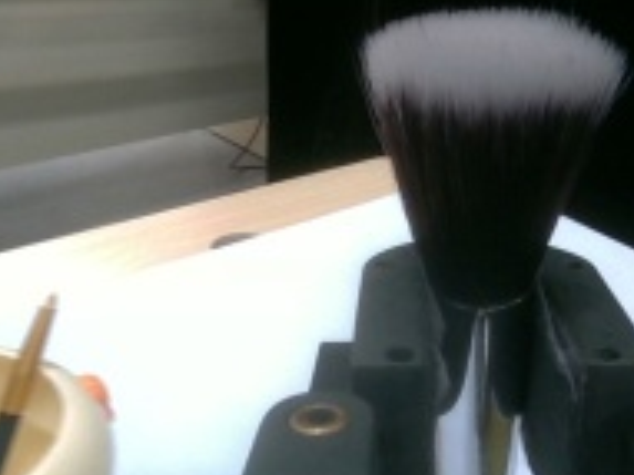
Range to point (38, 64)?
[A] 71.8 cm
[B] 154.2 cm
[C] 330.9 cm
B

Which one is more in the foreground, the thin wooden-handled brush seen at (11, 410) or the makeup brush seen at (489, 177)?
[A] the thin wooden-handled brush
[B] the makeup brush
B

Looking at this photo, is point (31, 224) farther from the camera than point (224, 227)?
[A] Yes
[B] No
A

